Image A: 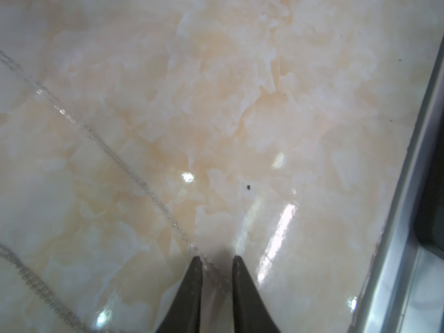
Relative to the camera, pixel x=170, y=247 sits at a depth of ten centimetres.
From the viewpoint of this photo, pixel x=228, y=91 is twelve centimetres away.
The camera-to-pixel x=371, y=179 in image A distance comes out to twelve centimetres.
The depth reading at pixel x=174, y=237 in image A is ten centimetres.
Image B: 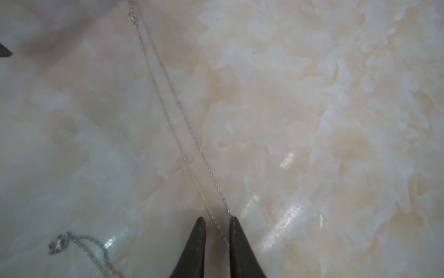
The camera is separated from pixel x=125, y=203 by ten centimetres.
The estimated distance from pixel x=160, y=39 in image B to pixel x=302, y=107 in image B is twelve centimetres.
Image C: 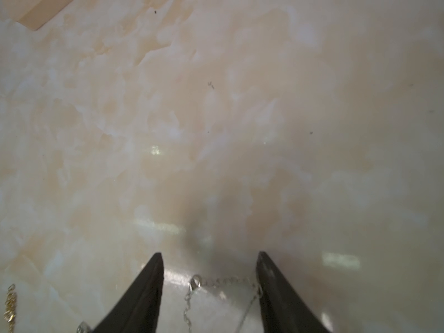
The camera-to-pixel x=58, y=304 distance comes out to thirteen centimetres.
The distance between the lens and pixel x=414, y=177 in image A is twelve centimetres.
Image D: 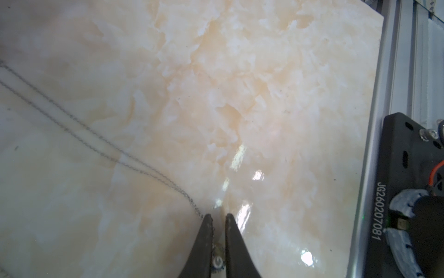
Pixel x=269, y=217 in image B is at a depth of eleven centimetres.
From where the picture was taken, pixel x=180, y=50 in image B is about twelve centimetres away.
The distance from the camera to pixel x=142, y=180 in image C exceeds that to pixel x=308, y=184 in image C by two centimetres.
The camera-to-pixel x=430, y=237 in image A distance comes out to eleven centimetres.
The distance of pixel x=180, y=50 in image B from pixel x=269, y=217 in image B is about thirteen centimetres.
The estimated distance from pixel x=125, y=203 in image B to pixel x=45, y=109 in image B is eight centimetres.
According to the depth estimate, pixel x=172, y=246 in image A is ten centimetres from the camera.
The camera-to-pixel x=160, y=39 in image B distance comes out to twelve centimetres.
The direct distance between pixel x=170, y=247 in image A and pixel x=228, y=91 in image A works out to nine centimetres.
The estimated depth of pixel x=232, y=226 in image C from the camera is ten centimetres.
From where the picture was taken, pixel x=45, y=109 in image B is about ten centimetres away.
